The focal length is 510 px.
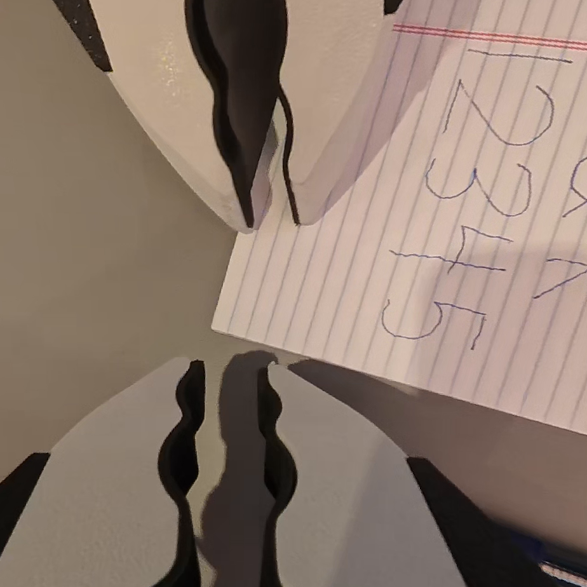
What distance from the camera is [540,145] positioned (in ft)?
0.555

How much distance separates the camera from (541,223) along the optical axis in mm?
164

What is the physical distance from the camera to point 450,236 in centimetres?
16.7

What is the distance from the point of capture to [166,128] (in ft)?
0.466

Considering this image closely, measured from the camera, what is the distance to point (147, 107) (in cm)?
14.0

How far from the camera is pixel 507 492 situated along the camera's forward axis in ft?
0.489

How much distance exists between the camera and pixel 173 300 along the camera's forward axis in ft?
0.583

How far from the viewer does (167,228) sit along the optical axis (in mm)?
184

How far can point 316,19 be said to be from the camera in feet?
0.431
